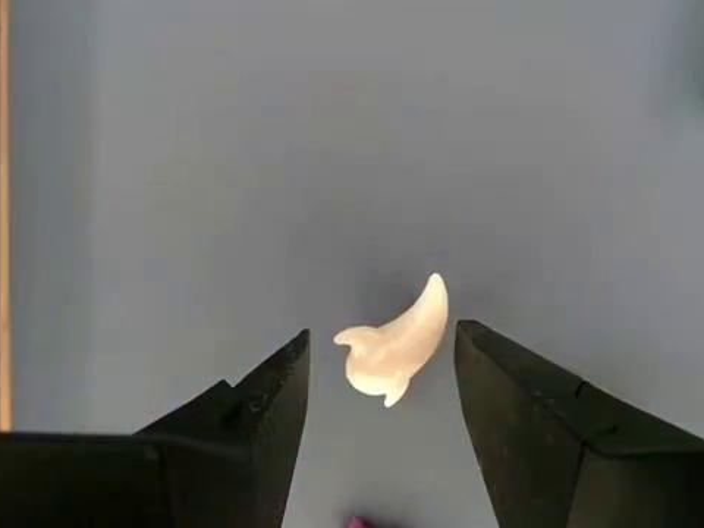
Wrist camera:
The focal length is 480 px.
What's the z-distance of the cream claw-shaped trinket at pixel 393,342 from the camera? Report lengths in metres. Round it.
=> About 0.11 metres
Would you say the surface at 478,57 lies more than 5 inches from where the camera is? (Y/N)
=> N
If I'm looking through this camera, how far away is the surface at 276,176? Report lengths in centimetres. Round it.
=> About 12 centimetres
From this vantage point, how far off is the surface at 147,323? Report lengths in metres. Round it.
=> About 0.12 metres
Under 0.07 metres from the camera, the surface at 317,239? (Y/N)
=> N
